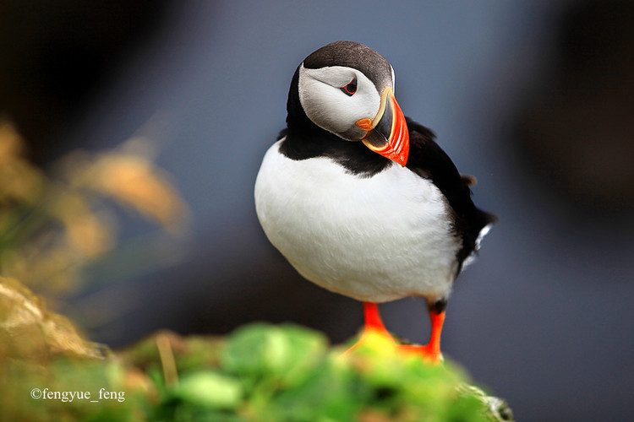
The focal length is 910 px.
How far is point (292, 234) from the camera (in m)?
0.604
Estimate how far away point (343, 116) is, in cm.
54.7
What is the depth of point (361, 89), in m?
0.536
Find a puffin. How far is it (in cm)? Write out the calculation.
Location: (366, 192)
Edges: (305, 58), (439, 359)
Span in the image = sqrt((439 - 305)^2 + (359 - 58)^2) = 329 px
True span: about 21.5 cm
Depth = focal length * true span / span in the image = 910 * 21.5 / 329 = 59.5 cm
